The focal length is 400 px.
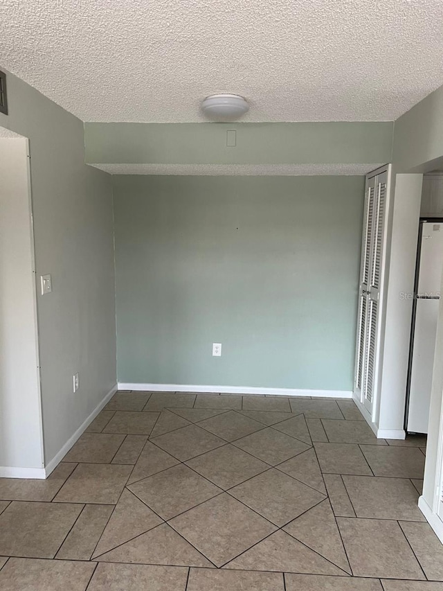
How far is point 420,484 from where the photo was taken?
2424 mm

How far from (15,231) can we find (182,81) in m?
1.21

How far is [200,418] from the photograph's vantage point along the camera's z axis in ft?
10.7

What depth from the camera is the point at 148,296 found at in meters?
3.70

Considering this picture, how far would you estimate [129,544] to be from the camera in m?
1.91

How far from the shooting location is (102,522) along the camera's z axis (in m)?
2.05

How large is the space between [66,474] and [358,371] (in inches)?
95.3

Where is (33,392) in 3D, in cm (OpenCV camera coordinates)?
(-110, 57, 236)

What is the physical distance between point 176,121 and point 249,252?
1.26 m

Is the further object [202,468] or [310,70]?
[202,468]

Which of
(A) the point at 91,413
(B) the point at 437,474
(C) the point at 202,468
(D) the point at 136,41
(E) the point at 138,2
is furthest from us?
(A) the point at 91,413

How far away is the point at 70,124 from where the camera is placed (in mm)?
2703

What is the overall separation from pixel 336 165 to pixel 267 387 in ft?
6.61

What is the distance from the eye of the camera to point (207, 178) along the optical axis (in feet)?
11.5

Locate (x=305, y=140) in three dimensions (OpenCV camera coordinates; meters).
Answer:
(0.60, -1.09, 2.86)

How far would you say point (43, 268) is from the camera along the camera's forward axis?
238 cm

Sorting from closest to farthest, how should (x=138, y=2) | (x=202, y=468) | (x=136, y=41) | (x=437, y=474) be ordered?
(x=138, y=2), (x=136, y=41), (x=437, y=474), (x=202, y=468)

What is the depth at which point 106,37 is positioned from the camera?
1612 mm

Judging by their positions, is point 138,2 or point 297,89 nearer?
point 138,2

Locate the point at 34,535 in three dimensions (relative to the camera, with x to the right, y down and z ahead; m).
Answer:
(-0.91, 1.17, 1.97)

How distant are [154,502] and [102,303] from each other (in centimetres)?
170

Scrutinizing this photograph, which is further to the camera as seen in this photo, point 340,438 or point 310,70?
point 340,438

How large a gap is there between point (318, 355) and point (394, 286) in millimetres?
1102
